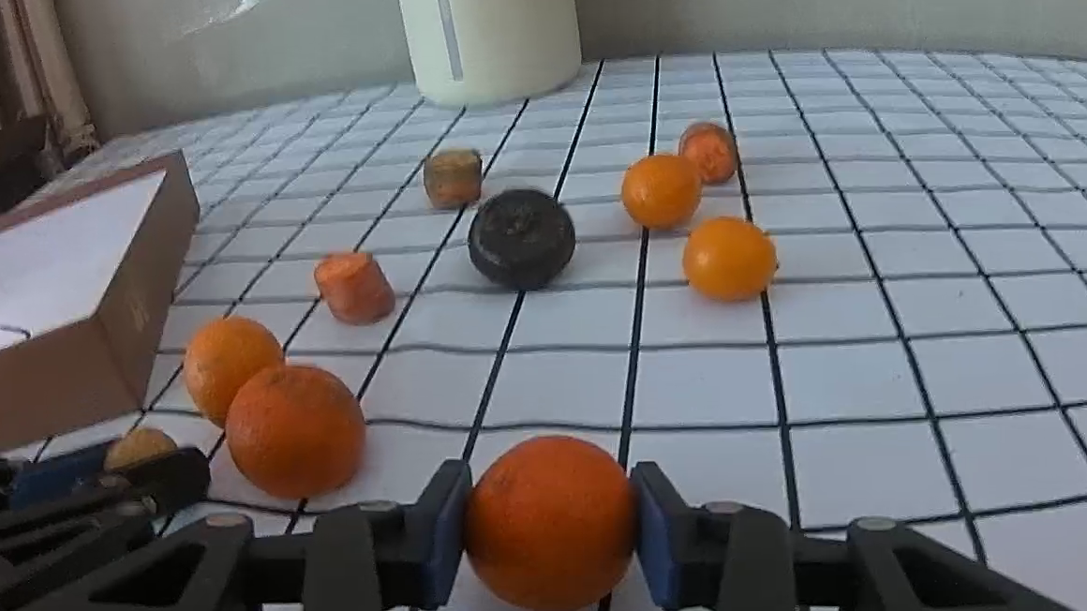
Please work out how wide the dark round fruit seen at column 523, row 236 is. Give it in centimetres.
4.2 centimetres.
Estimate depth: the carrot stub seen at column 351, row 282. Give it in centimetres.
26.6 centimetres.
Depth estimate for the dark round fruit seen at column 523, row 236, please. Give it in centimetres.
27.2 centimetres.
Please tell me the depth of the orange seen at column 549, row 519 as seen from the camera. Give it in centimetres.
11.5 centimetres.
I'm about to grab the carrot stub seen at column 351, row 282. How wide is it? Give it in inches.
1.0 inches.
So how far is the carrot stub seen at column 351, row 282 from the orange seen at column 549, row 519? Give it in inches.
6.9 inches.
